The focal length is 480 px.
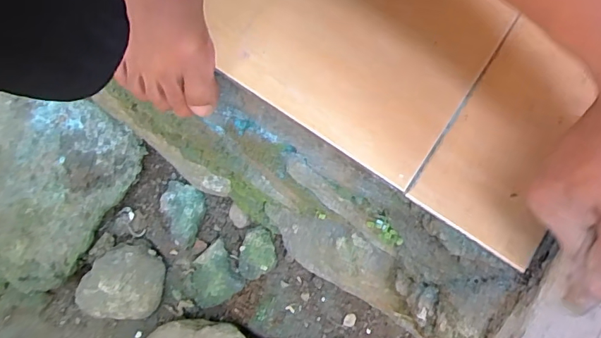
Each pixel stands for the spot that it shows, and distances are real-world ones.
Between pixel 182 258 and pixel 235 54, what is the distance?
48.1 centimetres

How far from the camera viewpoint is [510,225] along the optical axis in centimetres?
38.8

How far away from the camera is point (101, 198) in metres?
0.769

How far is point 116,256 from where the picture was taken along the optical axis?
0.731m

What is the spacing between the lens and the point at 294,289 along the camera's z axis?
30.77 inches

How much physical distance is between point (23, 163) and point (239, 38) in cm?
51.7

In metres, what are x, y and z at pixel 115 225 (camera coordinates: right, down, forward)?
(-0.311, 0.095, 0.804)

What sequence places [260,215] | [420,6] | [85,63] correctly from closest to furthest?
[85,63]
[420,6]
[260,215]

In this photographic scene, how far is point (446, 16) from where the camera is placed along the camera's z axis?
17.10 inches

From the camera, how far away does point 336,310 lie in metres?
0.770

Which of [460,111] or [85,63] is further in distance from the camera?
[460,111]

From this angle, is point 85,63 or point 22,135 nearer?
point 85,63

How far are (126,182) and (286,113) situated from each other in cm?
47.5

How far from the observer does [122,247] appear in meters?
0.744

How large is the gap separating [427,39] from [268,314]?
1.720ft

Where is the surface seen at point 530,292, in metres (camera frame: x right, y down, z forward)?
(0.182, 0.098, 0.381)

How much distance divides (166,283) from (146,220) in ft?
0.370

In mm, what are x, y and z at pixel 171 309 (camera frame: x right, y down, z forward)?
(-212, 232, 789)

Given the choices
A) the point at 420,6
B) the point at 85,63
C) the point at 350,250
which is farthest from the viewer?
the point at 350,250

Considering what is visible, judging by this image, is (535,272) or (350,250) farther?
(350,250)

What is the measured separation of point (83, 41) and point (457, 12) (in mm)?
332

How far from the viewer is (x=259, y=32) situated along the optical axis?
16.38 inches

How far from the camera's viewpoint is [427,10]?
1.432 feet
